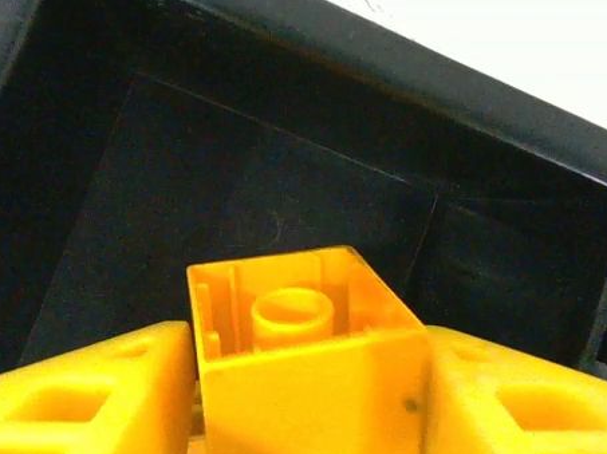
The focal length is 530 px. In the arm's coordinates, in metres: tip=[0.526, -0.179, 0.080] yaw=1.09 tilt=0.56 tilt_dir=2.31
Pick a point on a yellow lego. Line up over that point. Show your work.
Yellow lego: pixel (306, 366)
Going straight down, the gripper lands at: (302, 352)
Offset right in the image ≈ -0.003 m
Offset up in the image ≈ 0.003 m
Image right, in the arm's axes = (cos(yaw), sin(yaw)) = (cos(1.09), sin(1.09)) = (0.462, 0.887)
Image up, in the arm's axes = (-sin(yaw), cos(yaw)) = (-0.887, 0.462)
Move = offset right · image right + offset up · image up = -0.003 · (0.462, 0.887) + 0.003 · (-0.887, 0.462) = (-0.004, -0.001) m
New position = tip + move = (0.526, -0.179) + (-0.004, -0.001) = (0.522, -0.180) m
Length of the move = √((-0.004)² + (-0.001)²) = 0.004 m
Lined up to begin with (within 0.02 m)? 0.004 < 0.02, so yes
